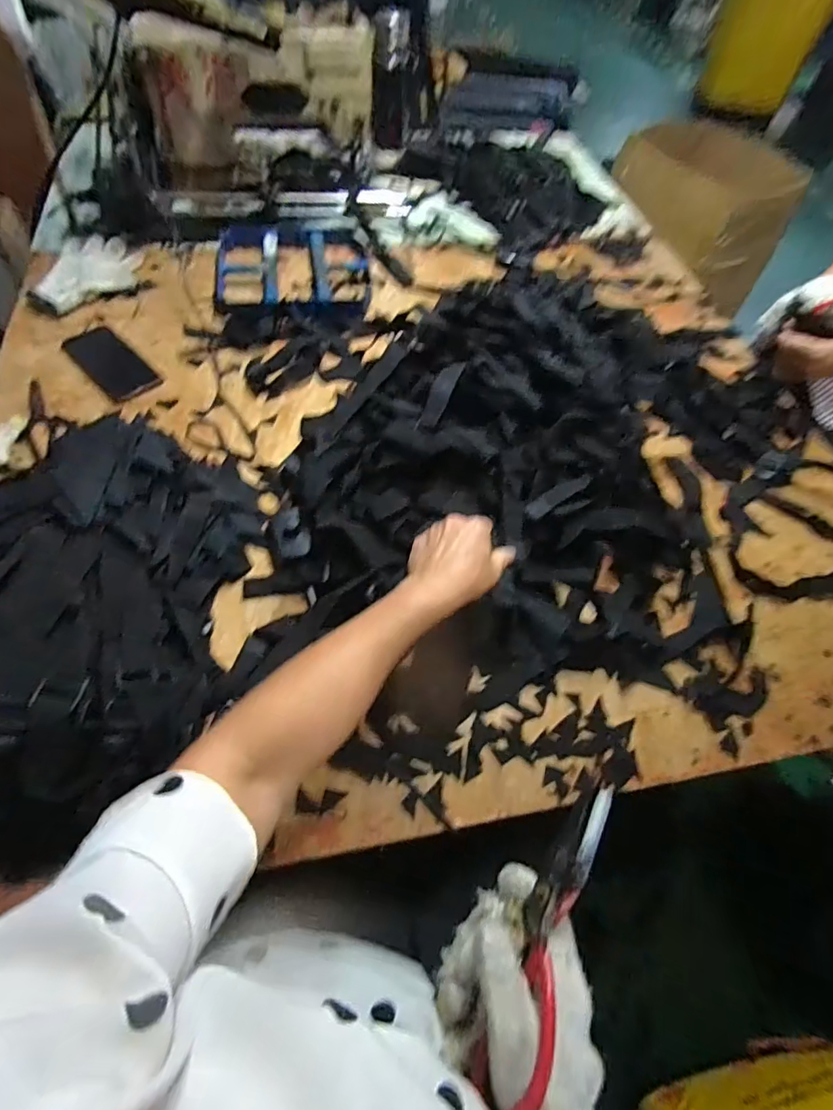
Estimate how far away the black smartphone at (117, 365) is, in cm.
77.0
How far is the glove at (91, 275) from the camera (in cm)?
85.0
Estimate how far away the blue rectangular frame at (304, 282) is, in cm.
86.8
